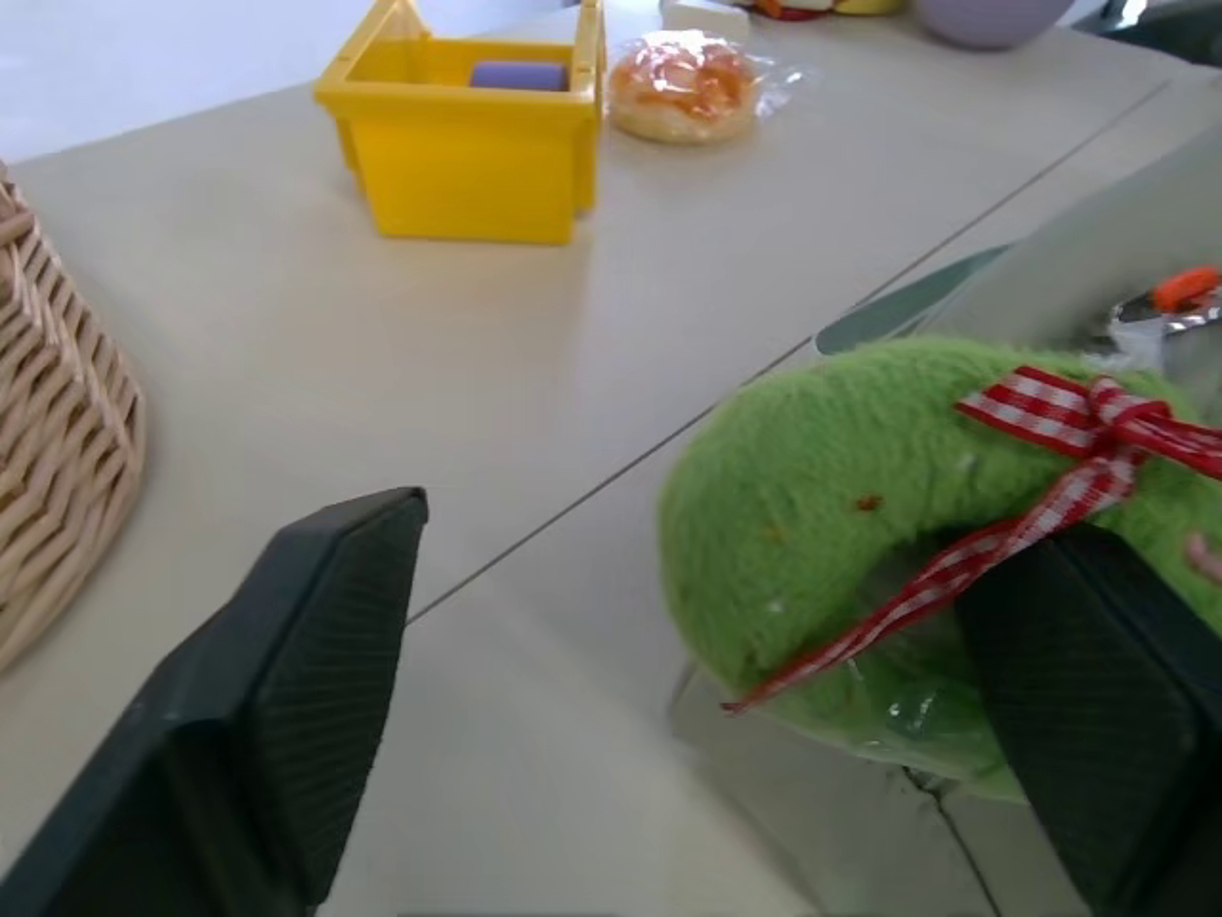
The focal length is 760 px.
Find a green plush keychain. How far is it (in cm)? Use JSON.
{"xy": [860, 457], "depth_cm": 7.9}
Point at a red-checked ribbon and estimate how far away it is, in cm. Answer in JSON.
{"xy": [1110, 428], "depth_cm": 7.1}
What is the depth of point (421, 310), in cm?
34.1
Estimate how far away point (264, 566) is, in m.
0.073
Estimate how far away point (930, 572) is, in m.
0.080
